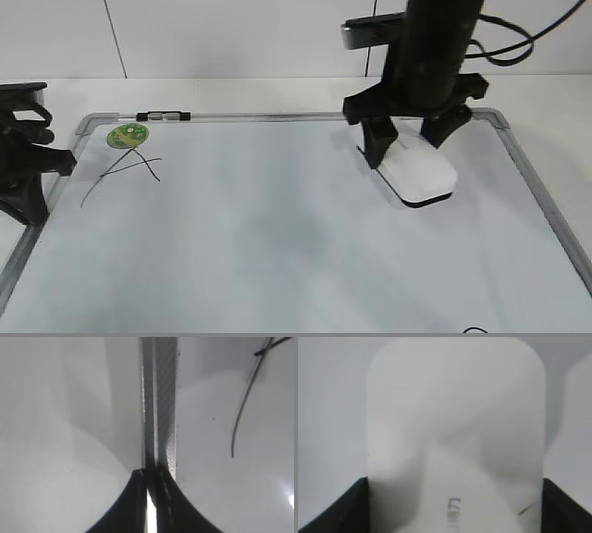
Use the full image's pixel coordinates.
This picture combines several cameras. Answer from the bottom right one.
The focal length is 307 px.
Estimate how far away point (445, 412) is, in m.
0.103
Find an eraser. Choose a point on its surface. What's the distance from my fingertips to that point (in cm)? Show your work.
Where the fingertips would meet: pixel (453, 496), depth ≈ 12.1 cm
Eraser: pixel (455, 419), depth ≈ 10.3 cm
Ahead = object depth − fingertip depth = 10.3 − 12.1 = -1.8 cm
Right of the fingertips ≈ 0.1 cm
Down from the fingertips ≈ -3.0 cm
Distance = √(ahead² + right² + down²) = √((-1.8)² + 0.1² + (-3.0)²) = 3.5 cm
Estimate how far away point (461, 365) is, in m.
0.101
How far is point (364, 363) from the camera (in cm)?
17.8
